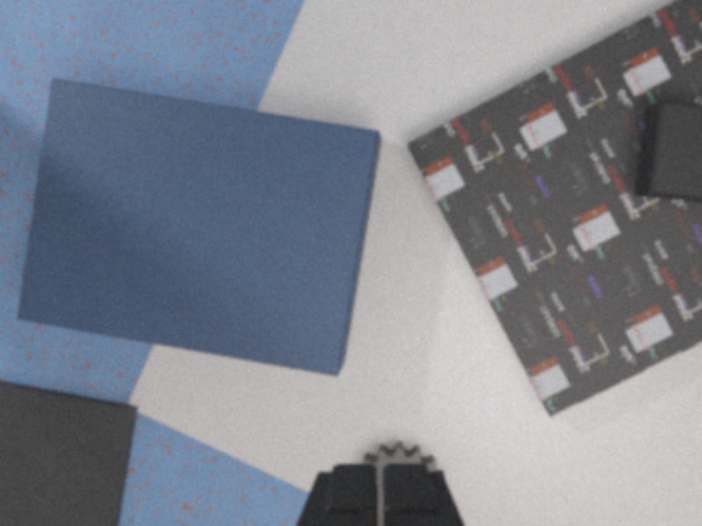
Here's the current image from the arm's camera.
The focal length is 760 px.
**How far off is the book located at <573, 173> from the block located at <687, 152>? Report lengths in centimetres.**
4.8 cm

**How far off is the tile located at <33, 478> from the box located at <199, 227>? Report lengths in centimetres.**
15.5 cm

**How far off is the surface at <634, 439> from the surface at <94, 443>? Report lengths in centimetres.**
25.7 cm

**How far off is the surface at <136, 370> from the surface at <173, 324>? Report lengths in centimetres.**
5.6 cm

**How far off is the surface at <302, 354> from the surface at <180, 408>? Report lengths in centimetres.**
8.2 cm

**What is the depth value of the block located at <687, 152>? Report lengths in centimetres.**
31.0 cm

